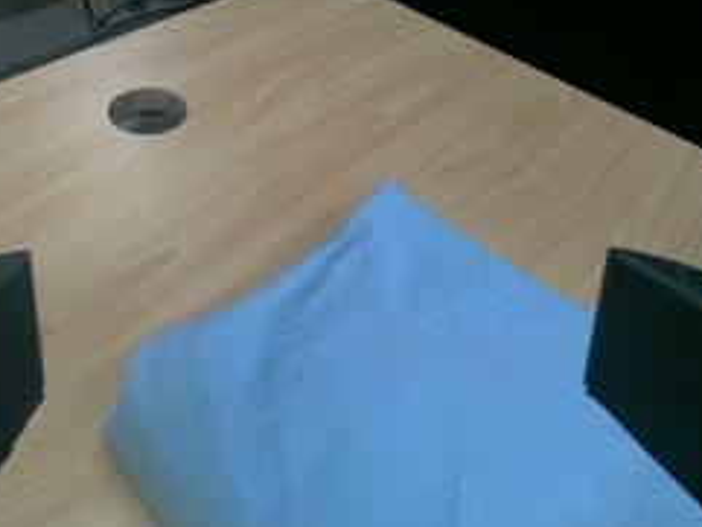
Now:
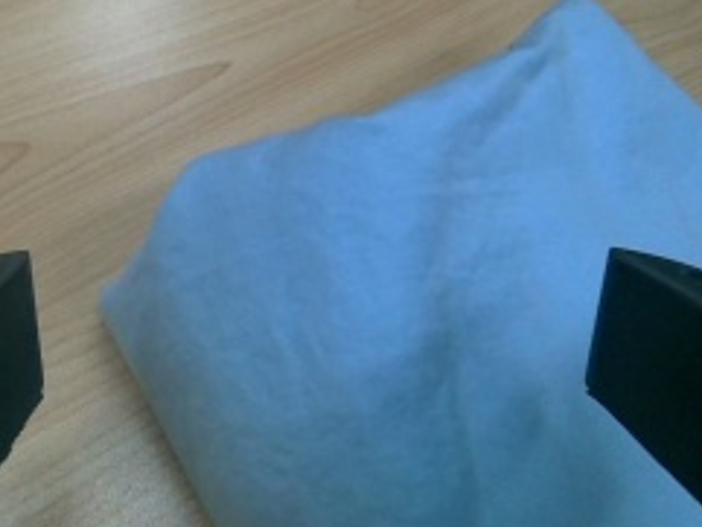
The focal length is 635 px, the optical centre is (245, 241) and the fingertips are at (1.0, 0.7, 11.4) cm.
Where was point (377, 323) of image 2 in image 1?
[236, 421]
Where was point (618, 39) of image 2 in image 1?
[412, 210]
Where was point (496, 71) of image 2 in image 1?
[310, 263]
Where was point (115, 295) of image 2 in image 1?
[109, 420]
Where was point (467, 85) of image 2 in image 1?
[288, 278]
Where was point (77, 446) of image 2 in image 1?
[92, 515]
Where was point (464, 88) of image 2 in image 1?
[286, 281]
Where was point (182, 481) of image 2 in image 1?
[158, 526]
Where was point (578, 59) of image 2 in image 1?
[379, 234]
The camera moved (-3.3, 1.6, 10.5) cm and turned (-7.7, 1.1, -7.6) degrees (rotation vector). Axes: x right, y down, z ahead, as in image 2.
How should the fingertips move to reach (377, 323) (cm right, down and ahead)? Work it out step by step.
In image 1: (236, 421)
Lens distortion: small
Corrected for the turn = (236, 421) rotated by (7.7, -1.1, 7.6) degrees = (207, 329)
Disparity in x = 207 - 377 = -170 px
Pixels from centre = 207 - 245 = -38 px
Depth = (focal length * move right - pixels from centre * move ahead) / disparity = (635 * (-3.3) - (-38) * 10.5) / (-170) = (-2095.5 - (-399)) / (-170) = -1696.5 / (-170) = 10.0 cm
Right of the camera = (x - centre x) * depth / focal length = (377 - 245) * 10.0 / 635 = 2.1 cm
Down from the camera = (y - centre y) * depth / focal length = (323 - 241) * 10.0 / 635 = 1.3 cm
From the fingertips = (right, down, depth) - fingertips = (2.1, 1.3, 10.0) - (1.0, 0.7, 11.4) = (1.1, 0.6, -1.4) cm
Would closing now pinch that exact spot? yes
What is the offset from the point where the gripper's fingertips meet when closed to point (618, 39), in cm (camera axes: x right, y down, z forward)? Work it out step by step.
In image 1: (412, 210)
Lens distortion: small
Corrected for the turn = (412, 210) rotated by (7.7, -1.1, 7.6) degrees = (410, 146)
Disparity in x = 410 - 618 = -208 px
Pixels from centre = 410 - 245 = 165 px
Depth = (focal length * move right - pixels from centre * move ahead) / disparity = (635 * (-3.3) - 165 * 10.5) / (-208) = (-2095.5 - 1732.5) / (-208) = -3828 / (-208) = 18.4 cm
Right of the camera = (x - centre x) * depth / focal length = (618 - 245) * 18.4 / 635 = 10.8 cm
Down from the camera = (y - centre y) * depth / focal length = (39 - 241) * 18.4 / 635 = -5.9 cm
From the fingertips = (right, down, depth) - fingertips = (10.8, -5.9, 18.4) - (1.0, 0.7, 11.4) = (9.8, -6.6, 7.0) cm
Would closing now pinch that exact spot? no
